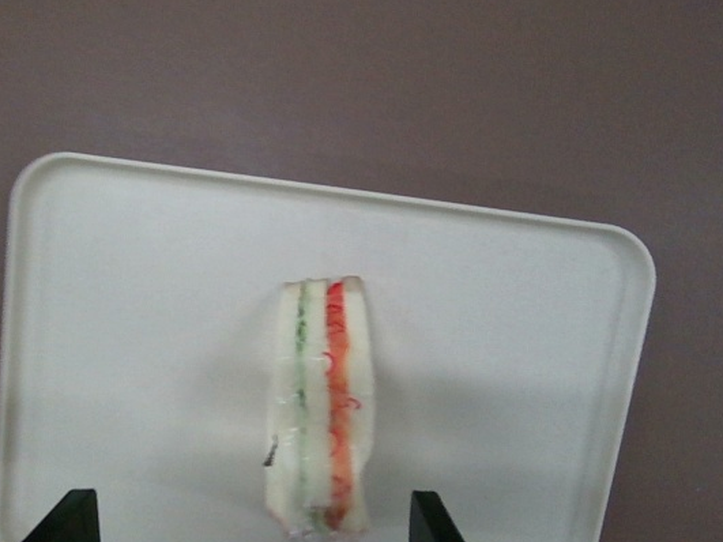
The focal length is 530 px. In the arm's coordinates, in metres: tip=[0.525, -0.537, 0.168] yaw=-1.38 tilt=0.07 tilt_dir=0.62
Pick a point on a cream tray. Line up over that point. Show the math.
Cream tray: pixel (130, 307)
Spot straight below the gripper: (279, 410)
Error right in the image ≈ -0.094 m
Error up in the image ≈ 0.051 m
Image right, in the arm's axes = (cos(yaw), sin(yaw)) = (cos(-1.38), sin(-1.38)) = (0.190, -0.982)
Image up, in the arm's axes = (-sin(yaw), cos(yaw)) = (0.982, 0.190)
Move = error right * image right + error up * image up = -0.094 * (0.190, -0.982) + 0.051 * (0.982, 0.190) = (0.032, 0.102) m
New position = tip + move = (0.525, -0.537) + (0.032, 0.102) = (0.557, -0.435) m
Distance to move = sqrt(0.032^2 + 0.102^2) = 0.107 m
Lined up to begin with (within 0.02 m)? 0.107 >= 0.02, so no
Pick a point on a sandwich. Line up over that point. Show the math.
Sandwich: pixel (322, 403)
Spot straight below the gripper: (279, 410)
Error right in the image ≈ 0.021 m
Error up in the image ≈ 0.005 m
Image right, in the arm's axes = (cos(yaw), sin(yaw)) = (cos(-1.38), sin(-1.38)) = (0.190, -0.982)
Image up, in the arm's axes = (-sin(yaw), cos(yaw)) = (0.982, 0.190)
Move = error right * image right + error up * image up = 0.021 * (0.190, -0.982) + 0.005 * (0.982, 0.190) = (0.009, -0.020) m
New position = tip + move = (0.525, -0.537) + (0.009, -0.020) = (0.534, -0.557) m
Distance to move = sqrt(0.009^2 + (-0.020)^2) = 0.022 m
Lined up to begin with (within 0.02 m)? 0.022 >= 0.02, so no
